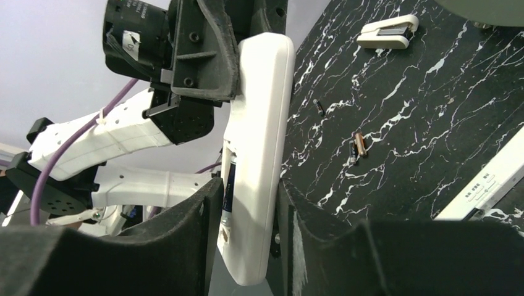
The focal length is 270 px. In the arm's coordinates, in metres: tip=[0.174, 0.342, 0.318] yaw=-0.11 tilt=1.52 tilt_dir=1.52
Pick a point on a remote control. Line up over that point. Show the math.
Remote control: pixel (260, 123)
Spot straight below the gripper: (248, 182)
Error right in the image: about 0.034 m
Error up in the image: about 0.009 m
Image right, in the arm's axes = (cos(yaw), sin(yaw)) = (cos(-0.11), sin(-0.11)) = (0.994, -0.110)
Image up, in the arm's axes = (-sin(yaw), cos(yaw)) = (0.110, 0.994)
Move = error right * image right + error up * image up = 0.034 * (0.994, -0.110) + 0.009 * (0.110, 0.994) = (0.035, 0.005) m
Goal = tip + move = (0.174, 0.342) + (0.035, 0.005) = (0.209, 0.347) m
Length of the move = sqrt(0.035^2 + 0.005^2) = 0.035 m
Lined up to begin with (within 0.02 m)? 0.035 >= 0.02, so no
